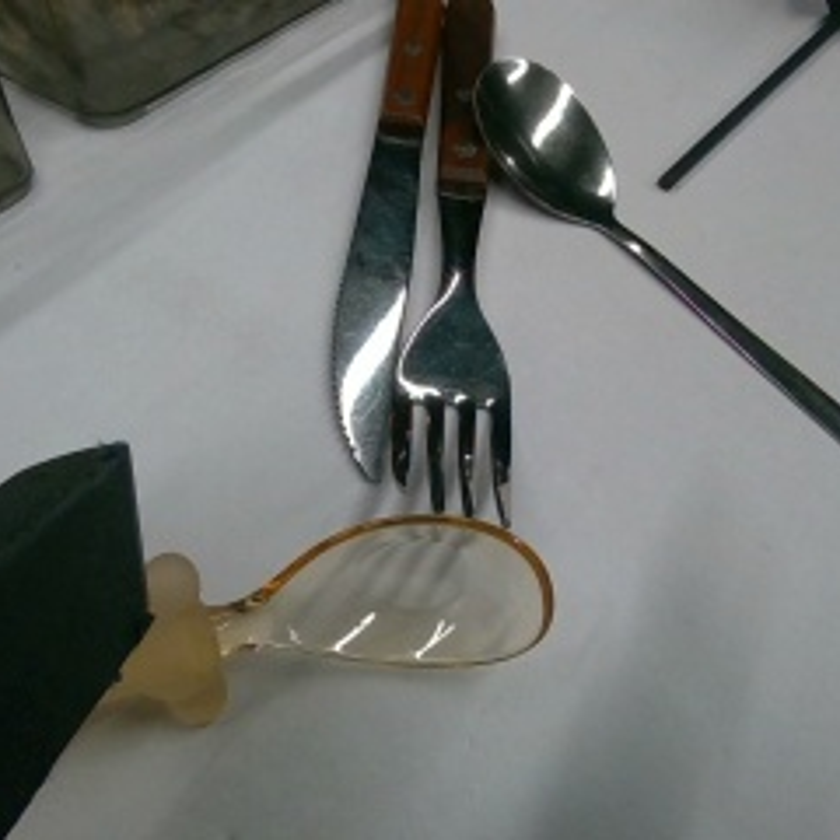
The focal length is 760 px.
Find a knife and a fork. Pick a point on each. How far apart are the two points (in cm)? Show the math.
Knife: pixel (379, 257), depth ≈ 17.7 cm
Fork: pixel (453, 362), depth ≈ 16.1 cm
Gap in the image plane ≈ 3.1 cm
Depth gap = 17.7 − 16.1 = 1.6 cm
Total distance = √(gap in the image plane² + depth gap²) = √(3.1² + 1.6²) = 3.5 cm
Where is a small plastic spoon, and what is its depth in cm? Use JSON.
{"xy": [421, 589], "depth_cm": 12.6}
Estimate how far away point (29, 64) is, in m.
0.199
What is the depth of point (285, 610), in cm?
11.6
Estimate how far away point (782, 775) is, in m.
0.119
